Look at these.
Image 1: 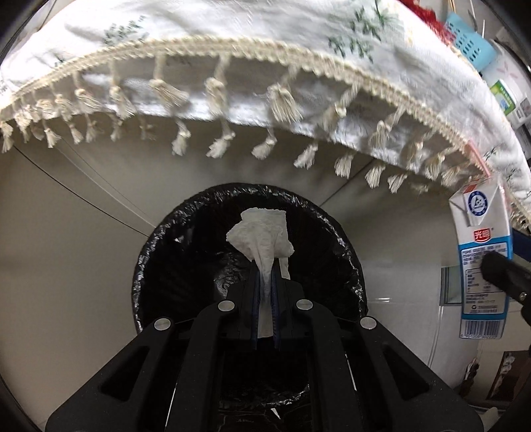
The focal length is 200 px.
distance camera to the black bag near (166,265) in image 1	22.1 cm.
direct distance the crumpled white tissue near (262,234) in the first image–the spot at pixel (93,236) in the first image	42.2 cm.
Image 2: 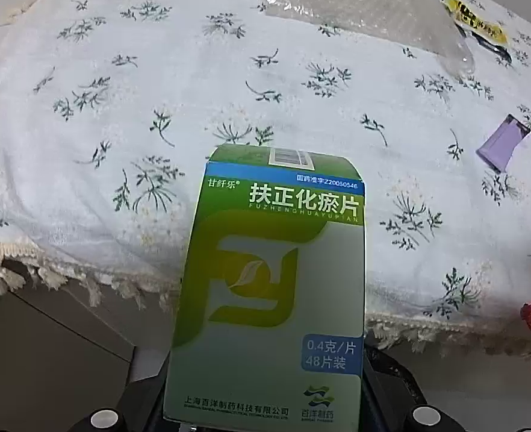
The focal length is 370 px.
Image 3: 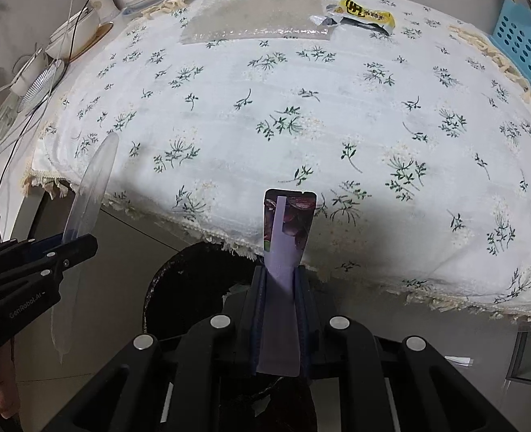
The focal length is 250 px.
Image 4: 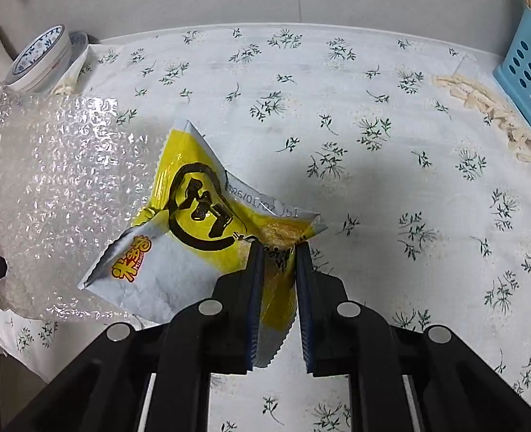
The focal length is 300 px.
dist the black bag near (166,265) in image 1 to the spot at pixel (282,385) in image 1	21.2 cm.
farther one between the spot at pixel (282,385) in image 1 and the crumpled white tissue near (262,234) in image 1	The spot at pixel (282,385) in image 1.
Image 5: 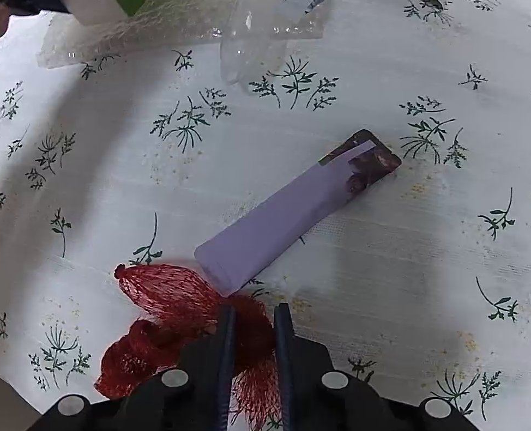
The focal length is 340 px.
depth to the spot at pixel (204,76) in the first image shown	7.8 cm.
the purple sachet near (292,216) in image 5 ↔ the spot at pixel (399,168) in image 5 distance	5.7 cm.
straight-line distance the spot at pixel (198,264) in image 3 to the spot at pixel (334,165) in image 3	32.3 cm.
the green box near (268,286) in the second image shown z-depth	9.0 cm.
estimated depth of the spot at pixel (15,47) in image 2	25.1 cm.
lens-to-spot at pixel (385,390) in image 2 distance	8.1 cm.
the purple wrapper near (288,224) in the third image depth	12.8 cm.
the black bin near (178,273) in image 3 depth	41.8 cm.
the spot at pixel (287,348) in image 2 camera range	8.4 cm.
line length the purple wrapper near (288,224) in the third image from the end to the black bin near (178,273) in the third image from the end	34.9 cm.
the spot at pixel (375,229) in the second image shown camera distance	20.8 cm.
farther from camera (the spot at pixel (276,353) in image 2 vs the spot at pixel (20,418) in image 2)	The spot at pixel (20,418) in image 2.
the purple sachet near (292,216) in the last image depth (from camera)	15.0 cm.
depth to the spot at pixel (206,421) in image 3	4.0 cm.
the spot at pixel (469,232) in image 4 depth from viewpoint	23.6 cm.
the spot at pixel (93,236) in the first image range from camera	32.9 cm.
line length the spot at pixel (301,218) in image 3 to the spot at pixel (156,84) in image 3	27.9 cm.
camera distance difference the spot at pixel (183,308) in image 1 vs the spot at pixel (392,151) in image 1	15.3 cm.
